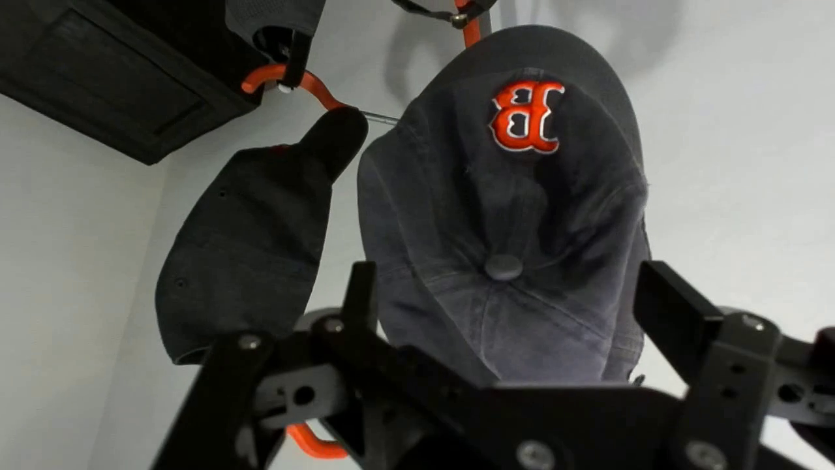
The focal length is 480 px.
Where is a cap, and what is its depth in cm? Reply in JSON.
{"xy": [236, 279], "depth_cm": 34.8}
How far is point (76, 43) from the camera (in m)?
1.056
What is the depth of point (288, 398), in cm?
11.3
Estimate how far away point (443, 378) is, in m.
0.089
